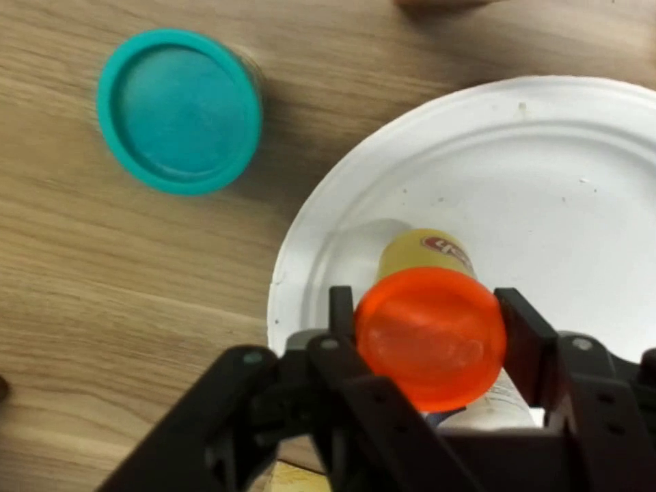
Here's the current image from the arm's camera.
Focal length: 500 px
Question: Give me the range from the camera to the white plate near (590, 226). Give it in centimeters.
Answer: 21.6 centimeters

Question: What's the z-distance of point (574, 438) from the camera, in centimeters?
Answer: 8.8 centimeters

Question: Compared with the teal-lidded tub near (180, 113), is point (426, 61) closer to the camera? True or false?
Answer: False

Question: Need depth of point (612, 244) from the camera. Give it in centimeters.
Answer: 21.9 centimeters

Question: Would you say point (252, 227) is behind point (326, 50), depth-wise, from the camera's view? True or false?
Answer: True

